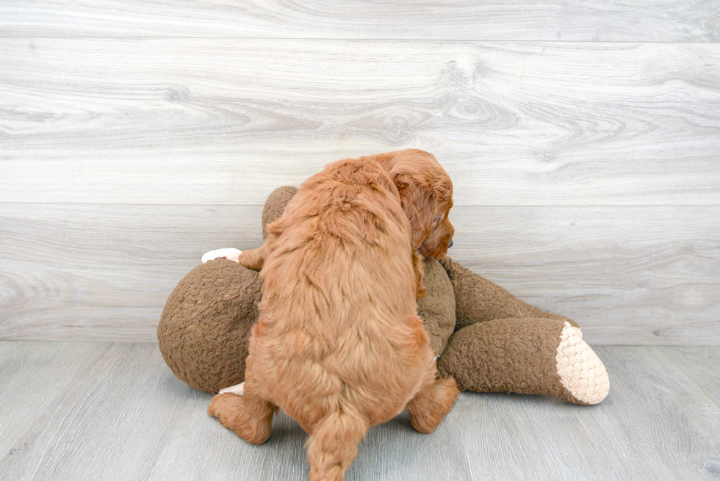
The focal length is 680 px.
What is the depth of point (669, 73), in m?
0.784
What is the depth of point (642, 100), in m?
0.790
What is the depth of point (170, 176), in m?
0.805
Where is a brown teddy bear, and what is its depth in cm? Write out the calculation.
Pixel: (447, 315)
Edge pixels: (164, 308), (602, 363)
Size in pixels = √((602 − 164)² + (363 − 308)²) = 441 px
Actual size ≈ 46.0 cm
Distance from the camera = focal length × actual size ÷ size in pixels = 680 × 46.0 ÷ 441 = 70.9 cm
